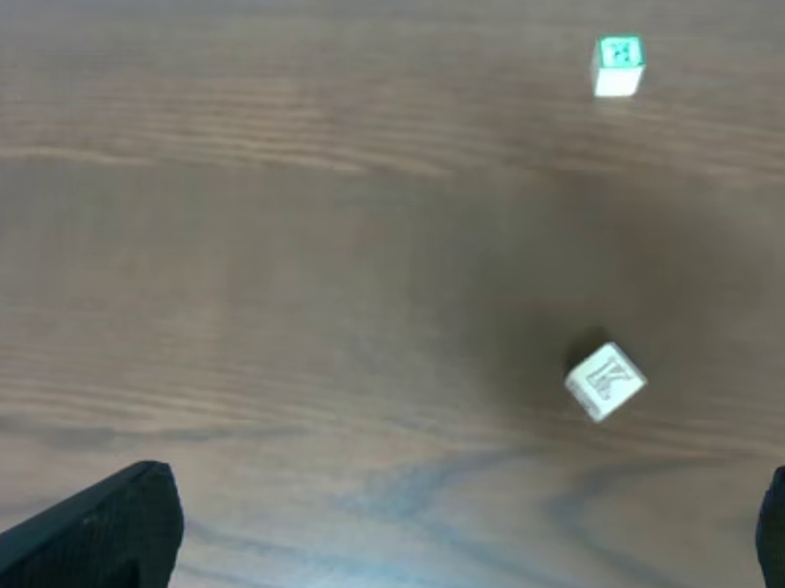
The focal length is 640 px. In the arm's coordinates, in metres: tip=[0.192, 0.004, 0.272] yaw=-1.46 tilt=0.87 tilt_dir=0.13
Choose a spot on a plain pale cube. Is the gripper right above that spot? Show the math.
Plain pale cube: pixel (604, 379)
Going straight down, the gripper lands at: (472, 535)
Gap right in the image: about 0.073 m
Gap up in the image: about 0.081 m
Image right, in the arm's axes = (cos(yaw), sin(yaw)) = (cos(-1.46), sin(-1.46)) = (0.111, -0.994)
Image up, in the arm's axes = (-sin(yaw), cos(yaw)) = (0.994, 0.111)
Move = gap right * image right + gap up * image up = 0.073 * (0.111, -0.994) + 0.081 * (0.994, 0.111) = (0.089, -0.064) m
Goal = tip + move = (0.192, 0.004) + (0.089, -0.064) = (0.281, -0.060) m
Distance to move = sqrt(0.089^2 + (-0.064)^2) = 0.110 m
Lined up (within 0.02 m)? 0.110 >= 0.02, so no
